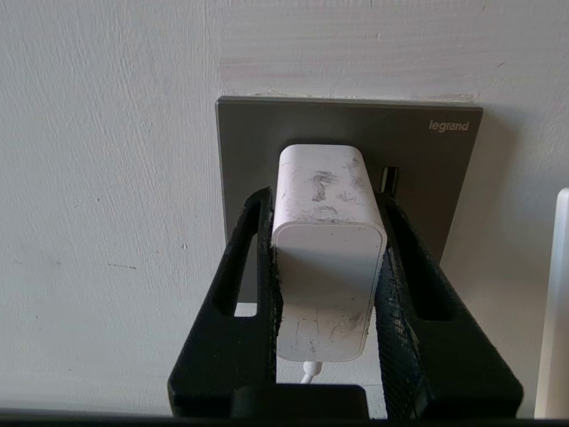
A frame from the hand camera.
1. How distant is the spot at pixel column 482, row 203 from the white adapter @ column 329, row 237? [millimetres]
83 millimetres.
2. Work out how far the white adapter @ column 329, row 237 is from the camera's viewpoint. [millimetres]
100 millimetres.
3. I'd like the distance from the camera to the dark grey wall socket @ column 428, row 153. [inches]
5.3 inches.
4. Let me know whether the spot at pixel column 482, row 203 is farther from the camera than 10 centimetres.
Yes.
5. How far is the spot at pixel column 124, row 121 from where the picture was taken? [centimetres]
14.3 centimetres.
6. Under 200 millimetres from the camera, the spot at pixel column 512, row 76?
Yes.
